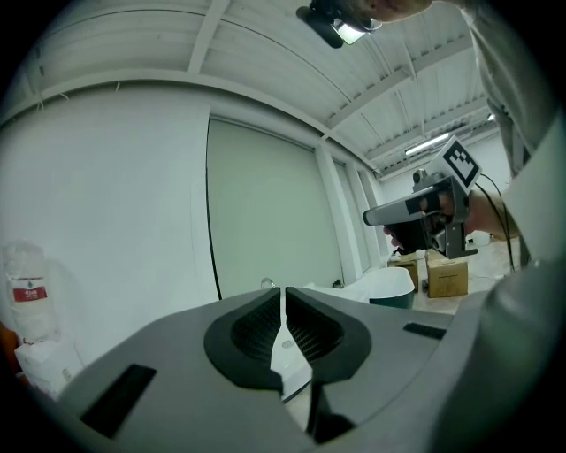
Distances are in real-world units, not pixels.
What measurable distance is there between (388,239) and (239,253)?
11.597ft

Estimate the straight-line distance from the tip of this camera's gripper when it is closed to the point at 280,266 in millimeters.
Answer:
1057

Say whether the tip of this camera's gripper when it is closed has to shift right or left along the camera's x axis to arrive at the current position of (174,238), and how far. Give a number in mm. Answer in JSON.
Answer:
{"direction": "left", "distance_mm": 588}

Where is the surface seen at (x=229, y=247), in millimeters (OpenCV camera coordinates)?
(-379, 159, 912)

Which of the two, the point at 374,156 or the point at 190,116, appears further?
the point at 374,156

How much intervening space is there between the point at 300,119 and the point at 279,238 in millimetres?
1739

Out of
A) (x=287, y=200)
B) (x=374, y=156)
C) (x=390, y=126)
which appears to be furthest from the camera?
(x=374, y=156)

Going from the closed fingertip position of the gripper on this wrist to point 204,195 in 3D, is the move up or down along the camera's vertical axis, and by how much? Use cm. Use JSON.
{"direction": "up", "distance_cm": 23.5}

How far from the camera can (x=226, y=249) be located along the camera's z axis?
2.932 feet

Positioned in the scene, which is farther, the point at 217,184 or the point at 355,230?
the point at 355,230

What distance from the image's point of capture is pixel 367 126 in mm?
1867

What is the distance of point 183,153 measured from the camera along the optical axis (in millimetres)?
706

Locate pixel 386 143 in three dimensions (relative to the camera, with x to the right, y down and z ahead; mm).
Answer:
(2423, -1911, 2378)

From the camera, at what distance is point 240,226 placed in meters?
1.00

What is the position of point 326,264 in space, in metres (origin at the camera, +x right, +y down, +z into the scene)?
(0.520, 0.459, 1.494)

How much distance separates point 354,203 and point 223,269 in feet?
8.18

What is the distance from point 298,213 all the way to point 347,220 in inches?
31.07

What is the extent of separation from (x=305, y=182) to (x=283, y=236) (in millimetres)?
808

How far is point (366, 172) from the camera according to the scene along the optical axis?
301.8 cm

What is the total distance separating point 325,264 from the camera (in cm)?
148.6

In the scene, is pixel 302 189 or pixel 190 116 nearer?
pixel 190 116

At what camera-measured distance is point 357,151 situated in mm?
2388

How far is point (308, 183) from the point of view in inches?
64.95

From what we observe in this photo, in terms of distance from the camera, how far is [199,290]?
2.013 feet

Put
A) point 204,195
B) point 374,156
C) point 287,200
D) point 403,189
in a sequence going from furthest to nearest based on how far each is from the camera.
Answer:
point 403,189 > point 374,156 > point 287,200 > point 204,195

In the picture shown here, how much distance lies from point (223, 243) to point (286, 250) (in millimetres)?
554

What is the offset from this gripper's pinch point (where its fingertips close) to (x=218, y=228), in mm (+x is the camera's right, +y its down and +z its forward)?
(-461, -28, 787)
